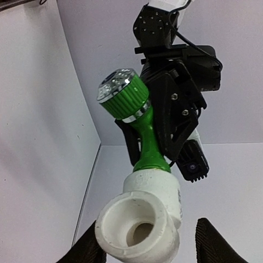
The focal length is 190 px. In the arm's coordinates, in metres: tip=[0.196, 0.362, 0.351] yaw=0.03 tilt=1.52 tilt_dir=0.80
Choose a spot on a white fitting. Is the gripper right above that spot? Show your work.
White fitting: at (144, 203)
Going straight down, the gripper lands at: (155, 226)
Gap right in the image ≈ -0.018 m
Gap up in the image ≈ 0.014 m
Image right, in the arm's axes = (cos(yaw), sin(yaw)) = (cos(0.03), sin(0.03)) = (1.000, 0.030)
Image up, in the arm's axes = (-sin(yaw), cos(yaw)) = (-0.030, 1.000)
Move = gap right * image right + gap up * image up = -0.018 * (1.000, 0.030) + 0.014 * (-0.030, 1.000) = (-0.018, 0.013) m
Goal = tip + move = (0.196, 0.362) + (-0.018, 0.013) = (0.178, 0.375) m
Distance to move = sqrt((-0.018)^2 + 0.013^2) = 0.022 m
Lined up (within 0.02 m)? 0.022 >= 0.02, so no
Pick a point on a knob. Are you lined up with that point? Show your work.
Knob: at (121, 94)
Going straight down, the gripper lands at: (155, 226)
Gap right in the image ≈ 0.013 m (as if seen from straight overhead; perspective puts the point's pixel left of the landing spot)
Gap up in the image ≈ 0.087 m
Image right, in the arm's axes = (cos(yaw), sin(yaw)) = (cos(0.03), sin(0.03)) = (1.000, 0.030)
Image up, in the arm's axes = (-sin(yaw), cos(yaw)) = (-0.030, 1.000)
Move = gap right * image right + gap up * image up = 0.013 * (1.000, 0.030) + 0.087 * (-0.030, 1.000) = (0.010, 0.087) m
Goal = tip + move = (0.196, 0.362) + (0.010, 0.087) = (0.206, 0.449) m
Distance to move = sqrt(0.010^2 + 0.087^2) = 0.088 m
Lined up (within 0.02 m)? 0.088 >= 0.02, so no
